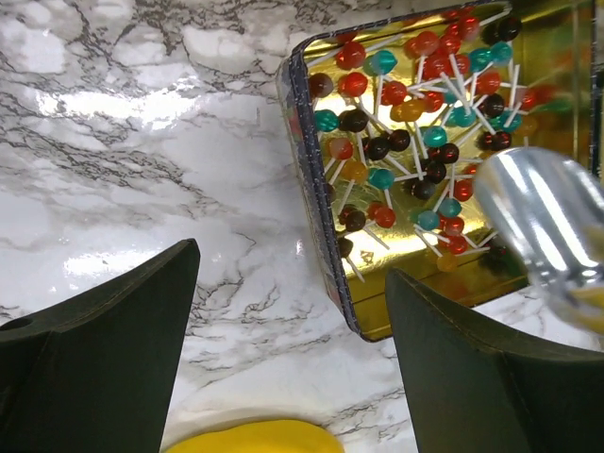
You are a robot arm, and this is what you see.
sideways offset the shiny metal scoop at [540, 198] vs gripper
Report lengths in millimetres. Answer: right by 131 millimetres
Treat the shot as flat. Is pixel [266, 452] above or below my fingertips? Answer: below
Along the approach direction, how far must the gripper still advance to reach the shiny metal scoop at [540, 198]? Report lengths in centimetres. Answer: 5.6 centimetres
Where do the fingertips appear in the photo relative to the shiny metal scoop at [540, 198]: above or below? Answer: below
